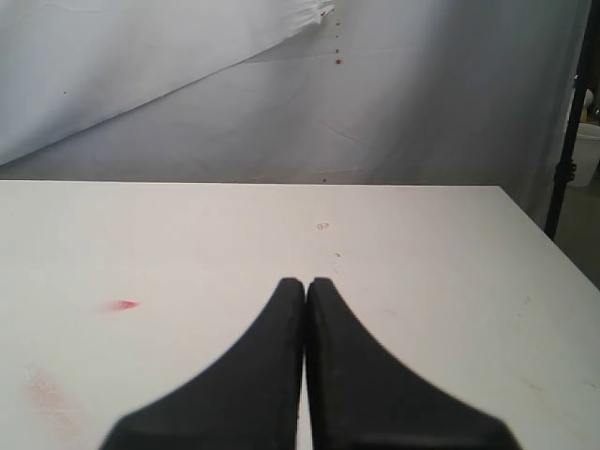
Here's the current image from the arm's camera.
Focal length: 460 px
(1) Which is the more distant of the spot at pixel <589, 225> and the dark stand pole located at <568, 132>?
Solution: spot at pixel <589, 225>
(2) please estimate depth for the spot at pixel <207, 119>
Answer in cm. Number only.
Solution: 97
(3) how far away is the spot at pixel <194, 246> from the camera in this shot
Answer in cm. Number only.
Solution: 55
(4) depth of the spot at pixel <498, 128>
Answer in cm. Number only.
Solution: 101
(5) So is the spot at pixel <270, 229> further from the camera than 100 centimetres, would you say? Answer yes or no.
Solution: no
